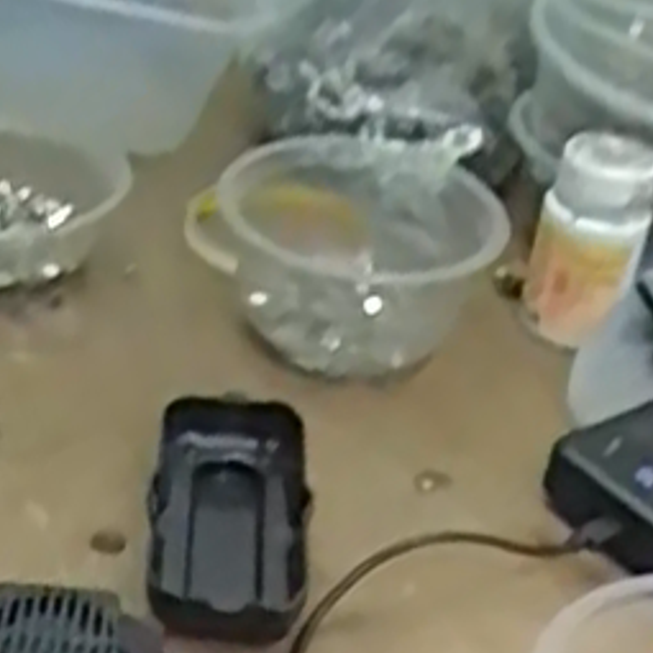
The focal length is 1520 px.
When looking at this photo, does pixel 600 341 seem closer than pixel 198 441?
No

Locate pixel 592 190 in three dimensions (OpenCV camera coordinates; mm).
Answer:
(107, -54, 620)

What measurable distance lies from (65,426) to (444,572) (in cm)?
15.3

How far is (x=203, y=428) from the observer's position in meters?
0.55

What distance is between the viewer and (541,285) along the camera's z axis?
2.129 feet

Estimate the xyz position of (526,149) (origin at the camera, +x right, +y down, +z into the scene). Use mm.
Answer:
(92, -81, 715)

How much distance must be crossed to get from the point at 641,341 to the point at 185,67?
253 mm

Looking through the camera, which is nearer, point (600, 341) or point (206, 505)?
point (206, 505)

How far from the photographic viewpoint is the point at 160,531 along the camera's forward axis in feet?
1.63

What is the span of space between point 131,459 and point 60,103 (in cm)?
22.8

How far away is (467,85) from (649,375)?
0.609ft

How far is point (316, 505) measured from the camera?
1.659ft

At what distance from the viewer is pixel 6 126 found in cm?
69.9

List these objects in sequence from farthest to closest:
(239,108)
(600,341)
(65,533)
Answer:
1. (239,108)
2. (600,341)
3. (65,533)

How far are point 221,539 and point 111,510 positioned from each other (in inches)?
1.63

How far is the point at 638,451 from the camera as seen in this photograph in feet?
1.81

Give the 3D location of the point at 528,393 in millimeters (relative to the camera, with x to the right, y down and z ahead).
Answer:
(84, 28, 638)

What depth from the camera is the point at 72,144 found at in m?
0.71

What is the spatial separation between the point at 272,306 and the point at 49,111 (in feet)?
0.53

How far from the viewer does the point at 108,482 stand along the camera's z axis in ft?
1.79

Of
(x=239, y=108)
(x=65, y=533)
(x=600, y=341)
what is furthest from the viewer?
(x=239, y=108)

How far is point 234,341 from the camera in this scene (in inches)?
24.46

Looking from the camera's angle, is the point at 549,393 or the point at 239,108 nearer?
the point at 549,393
